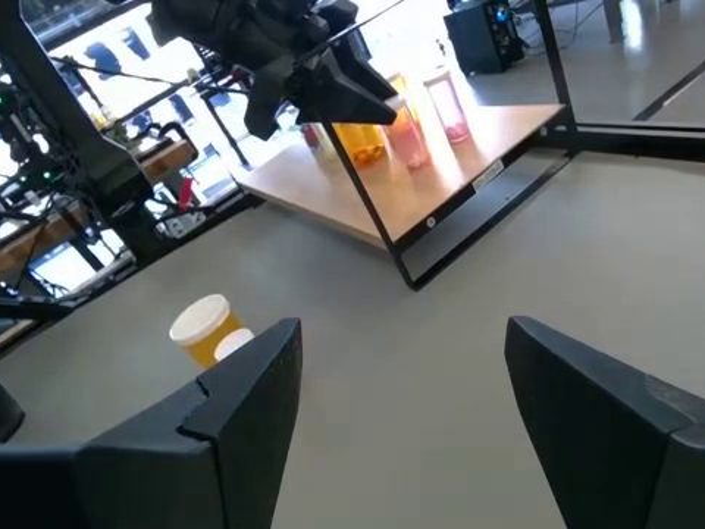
The camera is separated from pixel (608, 456) by 7 cm.
The distance from the camera to pixel (432, 253) is 39 cm.
distance from pixel (438, 177) to pixel (432, 253) is roughly 6 cm
The distance between the lens and pixel (185, 256) is 65 cm.
